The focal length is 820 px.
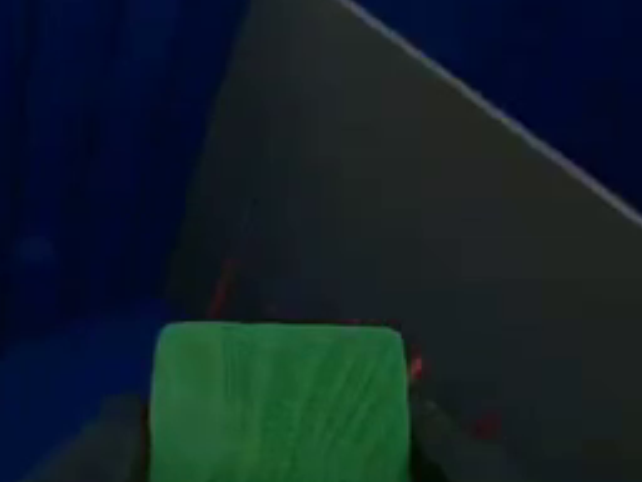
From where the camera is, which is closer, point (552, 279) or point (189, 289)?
point (552, 279)

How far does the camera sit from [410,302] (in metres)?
0.300

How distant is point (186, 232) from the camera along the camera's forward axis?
0.374 m

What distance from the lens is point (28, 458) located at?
1.050ft

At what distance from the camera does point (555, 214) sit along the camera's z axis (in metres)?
0.258

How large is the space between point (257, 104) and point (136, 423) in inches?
9.77

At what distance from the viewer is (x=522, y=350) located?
0.896 ft

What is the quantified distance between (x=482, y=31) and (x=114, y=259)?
0.789ft

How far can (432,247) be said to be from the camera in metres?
0.288

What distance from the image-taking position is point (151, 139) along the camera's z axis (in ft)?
1.076

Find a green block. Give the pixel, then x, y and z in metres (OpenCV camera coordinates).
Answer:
(284, 460), at (-0.004, 0.026, 0.095)

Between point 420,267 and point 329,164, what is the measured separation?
0.052m

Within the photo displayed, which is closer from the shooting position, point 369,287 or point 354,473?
point 354,473

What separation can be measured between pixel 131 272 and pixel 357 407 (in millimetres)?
290

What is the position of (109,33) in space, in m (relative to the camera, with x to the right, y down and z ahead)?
(-0.075, -0.072, 0.281)

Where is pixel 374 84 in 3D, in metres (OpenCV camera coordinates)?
(0.017, -0.054, 0.291)

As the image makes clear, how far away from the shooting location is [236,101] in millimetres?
335

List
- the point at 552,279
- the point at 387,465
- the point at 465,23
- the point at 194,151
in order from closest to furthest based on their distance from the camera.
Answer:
the point at 387,465
the point at 552,279
the point at 194,151
the point at 465,23
